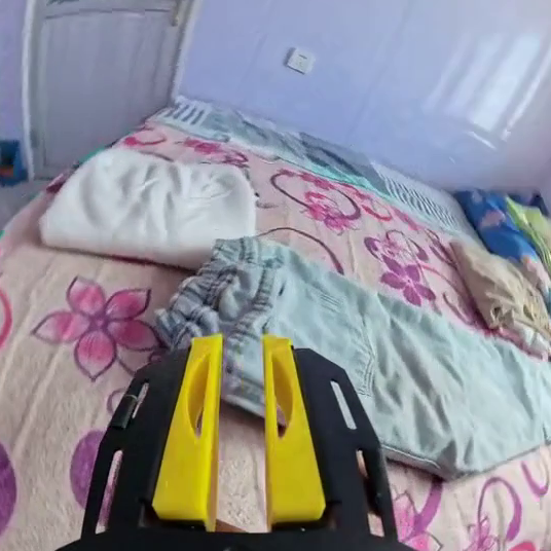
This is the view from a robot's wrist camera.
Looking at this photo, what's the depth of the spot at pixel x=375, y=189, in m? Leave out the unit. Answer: 1.194
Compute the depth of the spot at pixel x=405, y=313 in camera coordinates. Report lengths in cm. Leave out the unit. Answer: 54.9
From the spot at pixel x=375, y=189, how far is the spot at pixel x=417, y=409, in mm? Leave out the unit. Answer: 1016
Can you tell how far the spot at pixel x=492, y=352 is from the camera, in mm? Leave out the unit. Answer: 631
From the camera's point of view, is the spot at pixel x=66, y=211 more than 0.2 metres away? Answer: yes
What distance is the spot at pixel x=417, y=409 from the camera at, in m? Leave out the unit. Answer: 0.375
